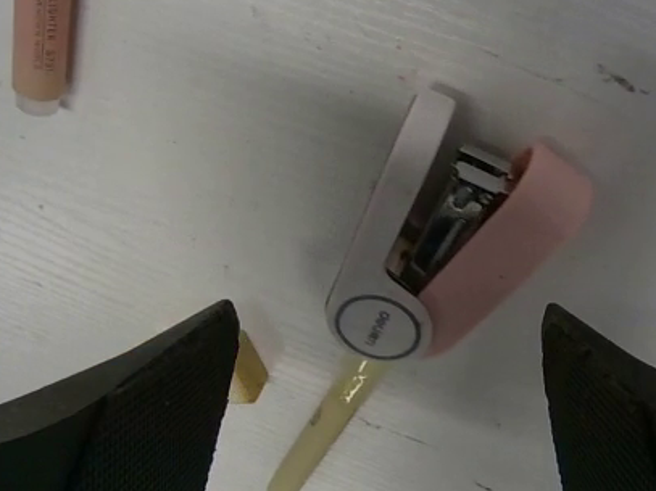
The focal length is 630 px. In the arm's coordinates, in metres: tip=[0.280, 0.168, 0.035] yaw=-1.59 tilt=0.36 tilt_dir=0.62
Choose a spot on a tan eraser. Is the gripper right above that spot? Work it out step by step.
Tan eraser: at (250, 374)
Where the gripper would land: (387, 316)
Error right in the image ≈ -0.052 m
Error up in the image ≈ -0.051 m
Image right, in the arm's axes = (cos(yaw), sin(yaw)) = (cos(-1.59), sin(-1.59)) = (-0.019, -1.000)
Image up, in the arm's axes = (-sin(yaw), cos(yaw)) = (1.000, -0.019)
Move = error right × image right + error up × image up = -0.052 × (-0.019, -1.000) + (-0.051) × (1.000, -0.019) = (-0.050, 0.053) m
Target = tip + move = (0.280, 0.168) + (-0.050, 0.053) = (0.230, 0.221) m
Distance to move = √((-0.050)² + 0.053²) = 0.073 m
Lined up (within 0.02 m)? 0.073 ≥ 0.02, so no
